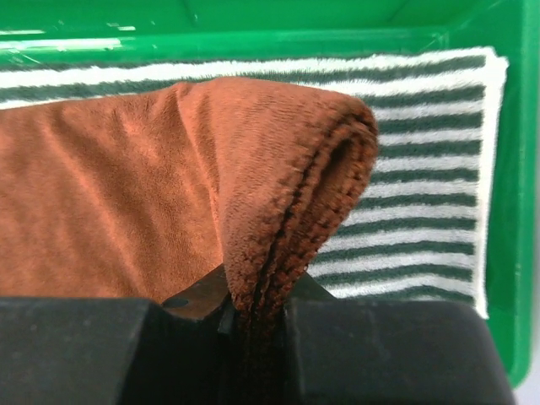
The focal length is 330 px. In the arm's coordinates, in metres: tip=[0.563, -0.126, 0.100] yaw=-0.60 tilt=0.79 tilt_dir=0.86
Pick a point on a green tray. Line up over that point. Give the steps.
Green tray: at (70, 31)
Spot straight below the gripper: (261, 228)
Error right in the image ≈ -0.106 m
Error up in the image ≈ 0.111 m
Image right, in the arm's axes = (cos(yaw), sin(yaw)) = (cos(-0.60), sin(-0.60)) = (0.825, -0.565)
Image up, in the arm's axes = (-sin(yaw), cos(yaw)) = (0.565, 0.825)
Move = error right · image right + error up · image up = -0.106 · (0.825, -0.565) + 0.111 · (0.565, 0.825) = (-0.025, 0.151) m
New position = tip + move = (0.563, -0.126) + (-0.025, 0.151) = (0.538, 0.025) m
Length of the move = √((-0.025)² + 0.151²) = 0.153 m
Lined up already (within 0.02 m)? 0.153 ≥ 0.02, so no
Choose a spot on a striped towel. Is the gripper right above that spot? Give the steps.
Striped towel: at (411, 244)
Spot straight below the gripper: (261, 228)
Error right in the image ≈ 0.099 m
Error up in the image ≈ -0.017 m
Image right, in the arm's axes = (cos(yaw), sin(yaw)) = (cos(-0.60), sin(-0.60)) = (0.825, -0.565)
Image up, in the arm's axes = (-sin(yaw), cos(yaw)) = (0.565, 0.825)
Move = error right · image right + error up · image up = 0.099 · (0.825, -0.565) + (-0.017) · (0.565, 0.825) = (0.072, -0.070) m
New position = tip + move = (0.563, -0.126) + (0.072, -0.070) = (0.635, -0.196) m
Length of the move = √(0.072² + (-0.070)²) = 0.100 m
Lined up (within 0.02 m)? 0.100 ≥ 0.02, so no
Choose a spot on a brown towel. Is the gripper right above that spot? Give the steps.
Brown towel: at (130, 193)
Spot straight below the gripper: (261, 228)
Error right in the image ≈ -0.071 m
Error up in the image ≈ 0.019 m
Image right, in the arm's axes = (cos(yaw), sin(yaw)) = (cos(-0.60), sin(-0.60)) = (0.825, -0.565)
Image up, in the arm's axes = (-sin(yaw), cos(yaw)) = (0.565, 0.825)
Move = error right · image right + error up · image up = -0.071 · (0.825, -0.565) + 0.019 · (0.565, 0.825) = (-0.048, 0.056) m
New position = tip + move = (0.563, -0.126) + (-0.048, 0.056) = (0.515, -0.070) m
Length of the move = √((-0.048)² + 0.056²) = 0.074 m
Lined up (within 0.02 m)? 0.074 ≥ 0.02, so no
